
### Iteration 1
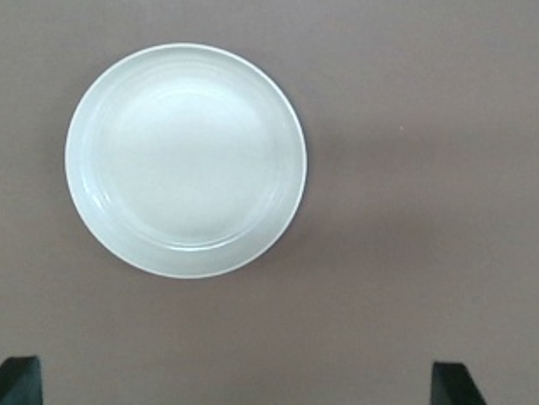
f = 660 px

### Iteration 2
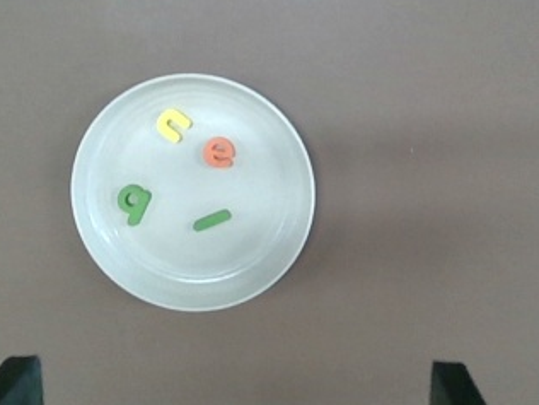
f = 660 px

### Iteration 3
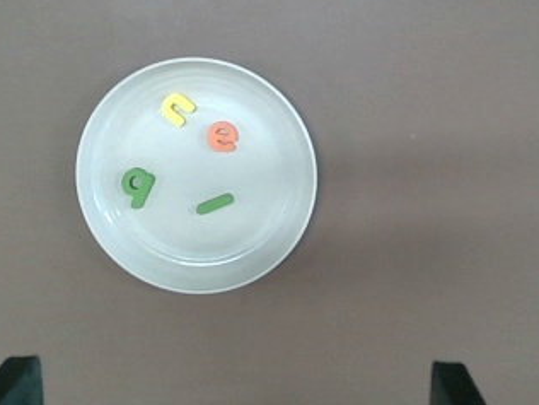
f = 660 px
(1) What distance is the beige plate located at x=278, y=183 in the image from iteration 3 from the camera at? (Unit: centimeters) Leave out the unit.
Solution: 56.0
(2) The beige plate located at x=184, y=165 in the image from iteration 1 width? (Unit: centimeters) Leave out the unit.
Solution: 19.8
